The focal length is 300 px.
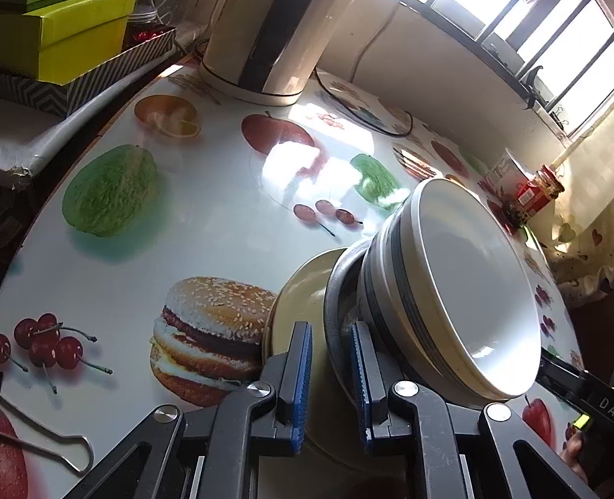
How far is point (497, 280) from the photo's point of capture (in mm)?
143

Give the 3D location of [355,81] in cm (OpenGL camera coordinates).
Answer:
(9.6, 35.2, -56.1)

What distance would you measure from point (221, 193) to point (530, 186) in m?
0.538

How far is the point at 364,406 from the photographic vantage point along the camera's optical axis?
0.238 feet

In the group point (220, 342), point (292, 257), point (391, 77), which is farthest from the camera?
point (391, 77)

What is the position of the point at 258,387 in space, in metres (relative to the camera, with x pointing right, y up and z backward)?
(-0.014, -0.039, -0.079)

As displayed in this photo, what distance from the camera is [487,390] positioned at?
0.085 meters

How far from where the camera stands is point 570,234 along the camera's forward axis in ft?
1.775

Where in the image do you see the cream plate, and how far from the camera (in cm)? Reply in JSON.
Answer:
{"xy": [298, 287], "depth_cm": 16.9}

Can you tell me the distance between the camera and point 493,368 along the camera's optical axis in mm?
116

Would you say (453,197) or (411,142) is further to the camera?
(411,142)

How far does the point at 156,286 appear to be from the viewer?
0.167m

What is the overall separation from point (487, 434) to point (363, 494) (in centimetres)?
13.7

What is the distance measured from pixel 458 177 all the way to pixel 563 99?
49.6 centimetres

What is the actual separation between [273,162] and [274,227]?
7.9 centimetres

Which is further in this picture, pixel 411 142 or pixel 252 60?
pixel 411 142

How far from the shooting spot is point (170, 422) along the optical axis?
62mm

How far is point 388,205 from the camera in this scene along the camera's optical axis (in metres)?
0.320
